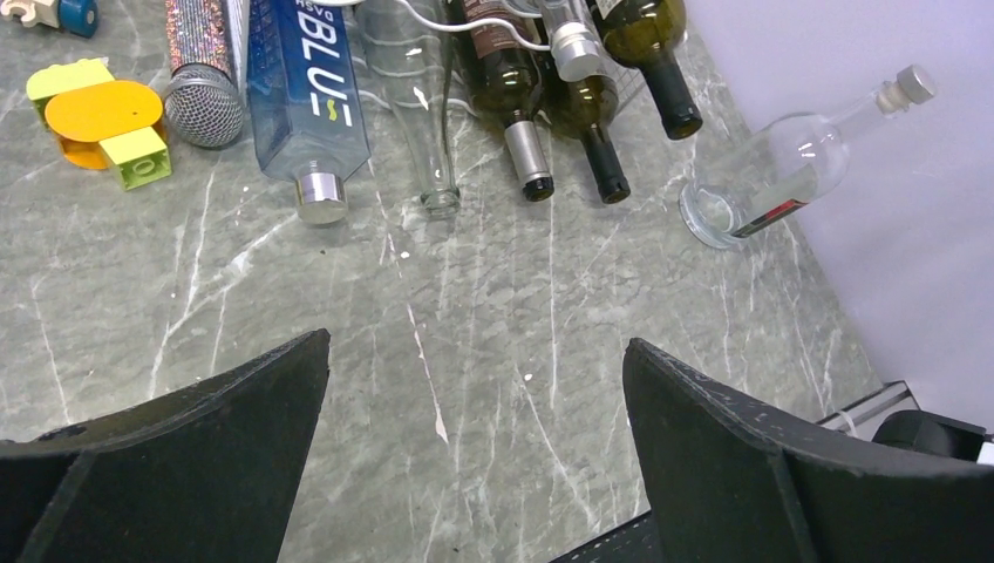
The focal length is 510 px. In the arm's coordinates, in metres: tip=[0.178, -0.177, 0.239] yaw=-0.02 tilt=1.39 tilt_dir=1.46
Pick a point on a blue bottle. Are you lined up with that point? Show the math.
Blue bottle: pixel (312, 146)
Spot straight below the gripper: (324, 453)
Offset right in the image ≈ -0.053 m
Offset up in the image ≈ 0.180 m
Image right, in the arm's axes = (cos(yaw), sin(yaw)) = (cos(-0.02), sin(-0.02)) = (1.000, -0.020)
Image up, in the arm's axes = (-sin(yaw), cos(yaw)) = (0.020, 1.000)
Move = offset right × image right + offset up × image up = -0.053 × (1.000, -0.020) + 0.180 × (0.020, 1.000) = (-0.049, 0.181) m
Goal = tip + move = (0.178, -0.177) + (-0.049, 0.181) = (0.129, 0.004) m
Length of the move = √((-0.049)² + 0.181²) = 0.188 m
Lined up (within 0.02 m)? 0.188 ≥ 0.02, so no
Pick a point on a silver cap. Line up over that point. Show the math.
Silver cap: pixel (322, 205)
Spot straight below the gripper: (324, 453)
Offset right in the image ≈ -0.036 m
Offset up in the image ≈ 0.150 m
Image right, in the arm's axes = (cos(yaw), sin(yaw)) = (cos(-0.02), sin(-0.02)) = (1.000, -0.020)
Image up, in the arm's axes = (-sin(yaw), cos(yaw)) = (0.020, 1.000)
Move = offset right × image right + offset up × image up = -0.036 × (1.000, -0.020) + 0.150 × (0.020, 1.000) = (-0.033, 0.151) m
Goal = tip + move = (0.178, -0.177) + (-0.033, 0.151) = (0.145, -0.026) m
Length of the move = √((-0.033)² + 0.151²) = 0.155 m
Lined up before moving (within 0.02 m)? 0.155 ≥ 0.02, so no
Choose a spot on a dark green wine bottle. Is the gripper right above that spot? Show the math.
Dark green wine bottle: pixel (640, 24)
Spot straight below the gripper: (324, 453)
Offset right in the image ≈ 0.169 m
Offset up in the image ≈ 0.335 m
Image right, in the arm's axes = (cos(yaw), sin(yaw)) = (cos(-0.02), sin(-0.02)) = (1.000, -0.020)
Image up, in the arm's axes = (-sin(yaw), cos(yaw)) = (0.020, 1.000)
Move = offset right × image right + offset up × image up = 0.169 × (1.000, -0.020) + 0.335 × (0.020, 1.000) = (0.176, 0.332) m
Goal = tip + move = (0.178, -0.177) + (0.176, 0.332) = (0.354, 0.155) m
Length of the move = √(0.176² + 0.332²) = 0.376 m
Lined up (within 0.02 m)? 0.376 ≥ 0.02, so no
